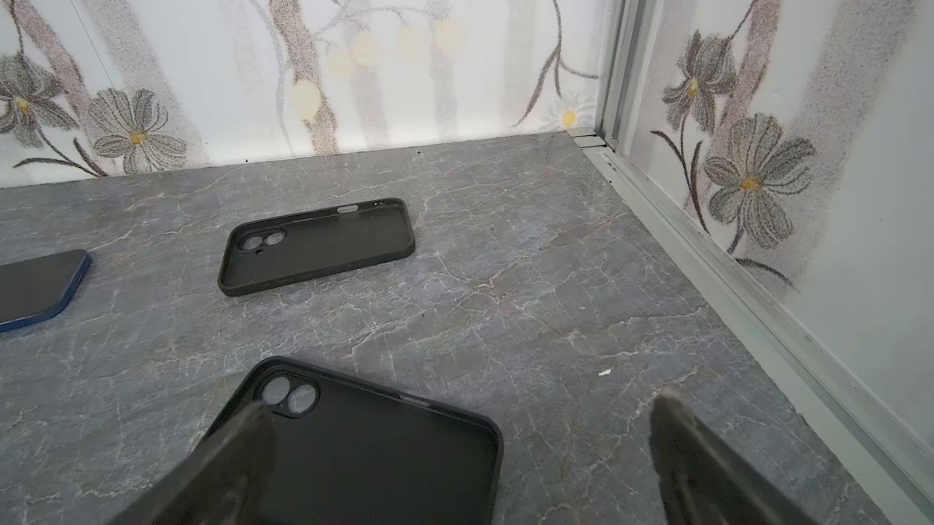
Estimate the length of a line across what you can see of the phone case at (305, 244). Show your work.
Actual size ≈ 15.4 cm
Edges: (221, 264), (409, 221)
Size in the image = √((409 - 221)² + (264 - 221)²) = 193 px
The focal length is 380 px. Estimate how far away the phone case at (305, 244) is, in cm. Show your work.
Depth = focal length × actual size / size in the image = 380 × 15.4 / 193 = 30.3 cm
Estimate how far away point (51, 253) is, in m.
0.33
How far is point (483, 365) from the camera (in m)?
0.23
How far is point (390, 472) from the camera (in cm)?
18.2
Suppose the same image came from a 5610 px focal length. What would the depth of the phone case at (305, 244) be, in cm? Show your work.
Depth = focal length × actual size / size in the image = 5610 × 15.4 / 193 = 447.6 cm
